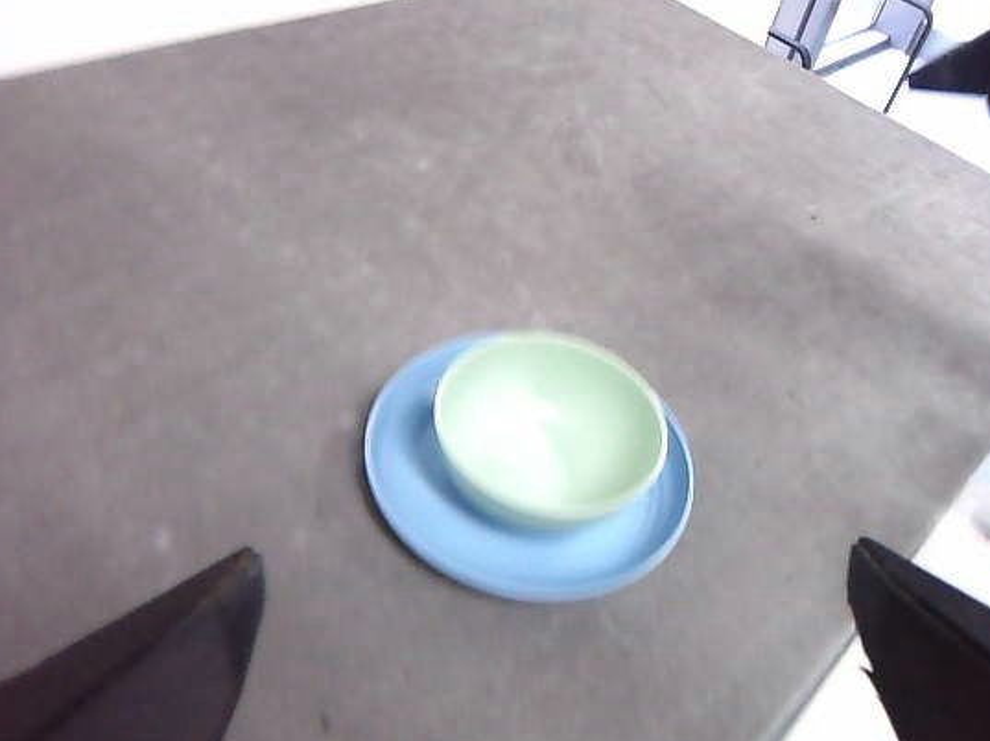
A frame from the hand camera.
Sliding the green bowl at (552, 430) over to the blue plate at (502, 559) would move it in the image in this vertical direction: down.
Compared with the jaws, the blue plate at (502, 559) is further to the left in the image.
